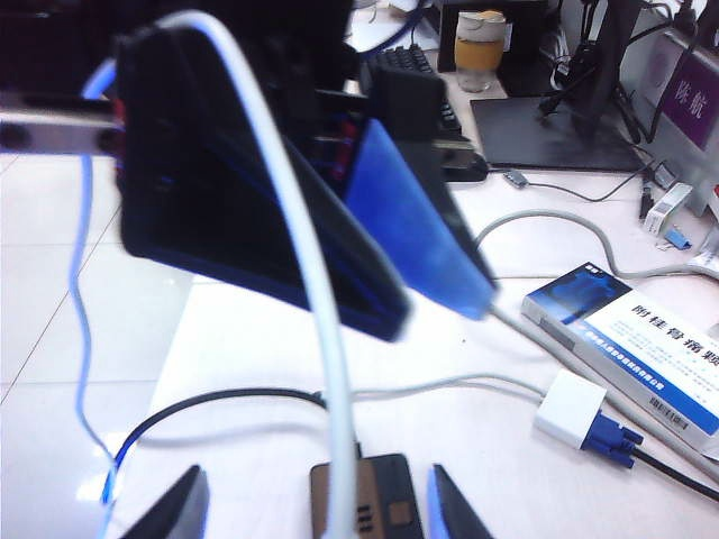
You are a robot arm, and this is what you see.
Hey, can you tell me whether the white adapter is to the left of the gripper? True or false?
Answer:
false
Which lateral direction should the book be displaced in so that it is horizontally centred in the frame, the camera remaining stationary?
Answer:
left
